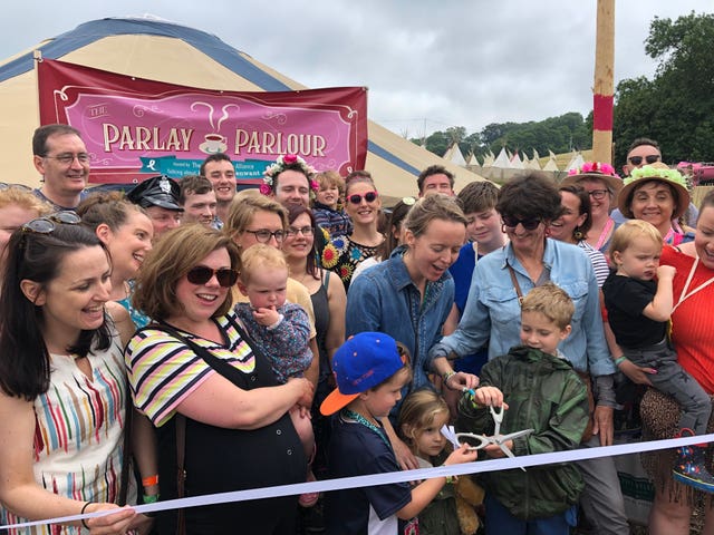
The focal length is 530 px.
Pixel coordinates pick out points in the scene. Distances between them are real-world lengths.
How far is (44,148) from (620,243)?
157 inches

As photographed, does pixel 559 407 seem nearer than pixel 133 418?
No

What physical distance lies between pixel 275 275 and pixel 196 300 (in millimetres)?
545

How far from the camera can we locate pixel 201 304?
81.0 inches

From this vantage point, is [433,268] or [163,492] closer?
[163,492]

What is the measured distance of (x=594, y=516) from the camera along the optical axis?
2881mm

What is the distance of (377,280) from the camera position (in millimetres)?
2838

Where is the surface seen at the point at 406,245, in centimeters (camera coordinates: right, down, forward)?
(28, -12, 300)

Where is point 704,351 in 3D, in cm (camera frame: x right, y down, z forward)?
(186, 45, 285)

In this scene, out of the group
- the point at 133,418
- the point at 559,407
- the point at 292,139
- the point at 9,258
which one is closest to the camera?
the point at 9,258

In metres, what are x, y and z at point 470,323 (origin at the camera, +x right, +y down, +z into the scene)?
(0.66, 0.33, 3.09)

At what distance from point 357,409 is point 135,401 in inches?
38.4

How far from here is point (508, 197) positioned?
2947mm

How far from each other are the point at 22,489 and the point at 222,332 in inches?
32.7

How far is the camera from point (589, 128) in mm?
53062

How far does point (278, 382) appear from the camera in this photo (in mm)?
2355

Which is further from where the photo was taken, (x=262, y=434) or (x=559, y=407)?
(x=559, y=407)

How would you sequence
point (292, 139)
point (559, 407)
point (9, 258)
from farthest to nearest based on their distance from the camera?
point (292, 139) → point (559, 407) → point (9, 258)

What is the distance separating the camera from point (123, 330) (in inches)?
89.1

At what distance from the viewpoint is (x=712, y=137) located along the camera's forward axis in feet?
115

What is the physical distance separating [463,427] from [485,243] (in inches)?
61.8

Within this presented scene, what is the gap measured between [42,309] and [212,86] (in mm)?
9675

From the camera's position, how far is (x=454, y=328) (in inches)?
139
